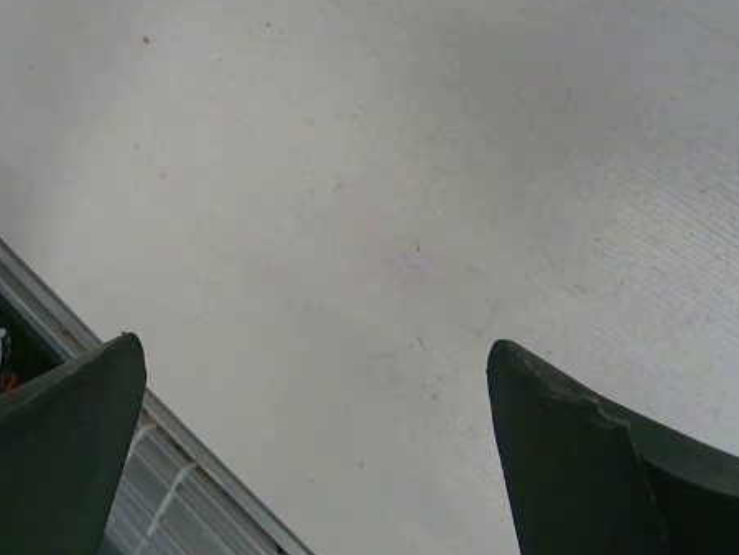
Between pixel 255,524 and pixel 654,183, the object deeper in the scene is pixel 255,524.
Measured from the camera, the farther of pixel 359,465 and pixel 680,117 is pixel 359,465.
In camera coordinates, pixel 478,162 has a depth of 38.4 centimetres.
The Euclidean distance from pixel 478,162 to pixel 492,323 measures 9.5 centimetres.
